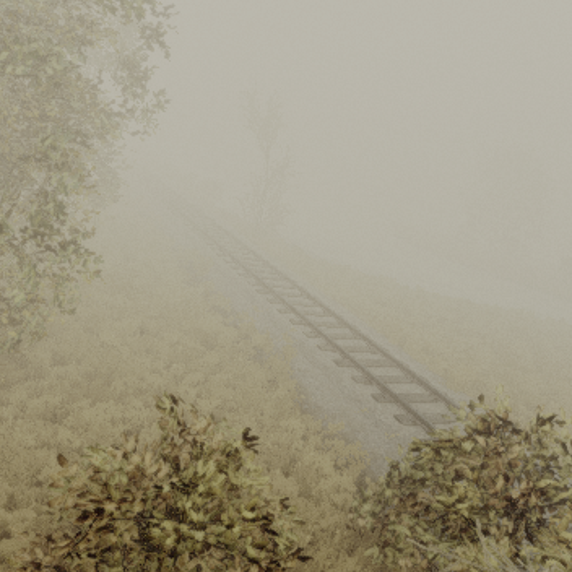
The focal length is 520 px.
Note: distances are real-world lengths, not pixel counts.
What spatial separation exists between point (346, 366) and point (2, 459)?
830 cm

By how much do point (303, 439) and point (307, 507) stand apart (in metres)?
2.55

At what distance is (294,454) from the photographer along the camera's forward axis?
1061cm

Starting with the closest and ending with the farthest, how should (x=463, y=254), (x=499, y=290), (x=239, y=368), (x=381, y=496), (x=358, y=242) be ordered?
1. (x=381, y=496)
2. (x=239, y=368)
3. (x=499, y=290)
4. (x=358, y=242)
5. (x=463, y=254)

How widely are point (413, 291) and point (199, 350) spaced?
56.1 ft

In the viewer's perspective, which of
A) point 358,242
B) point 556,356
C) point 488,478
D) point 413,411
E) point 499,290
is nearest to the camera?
point 488,478

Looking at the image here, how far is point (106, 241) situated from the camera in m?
22.2

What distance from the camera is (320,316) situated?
18234 mm

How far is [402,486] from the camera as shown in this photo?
7.56 meters

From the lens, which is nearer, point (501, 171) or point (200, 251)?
point (200, 251)

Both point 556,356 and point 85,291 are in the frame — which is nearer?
point 85,291

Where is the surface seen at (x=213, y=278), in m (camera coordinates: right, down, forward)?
(-2.68, -0.28, 20.53)

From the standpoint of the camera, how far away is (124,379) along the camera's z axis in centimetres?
1129

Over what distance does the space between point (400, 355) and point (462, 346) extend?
4.17 meters

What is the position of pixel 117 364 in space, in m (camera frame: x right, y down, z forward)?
(-3.61, 1.73, 11.86)

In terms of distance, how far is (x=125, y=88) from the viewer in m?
12.2

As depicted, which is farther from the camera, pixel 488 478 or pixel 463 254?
pixel 463 254

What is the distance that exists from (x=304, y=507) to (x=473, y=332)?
51.6 ft

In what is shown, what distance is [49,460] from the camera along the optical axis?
863cm
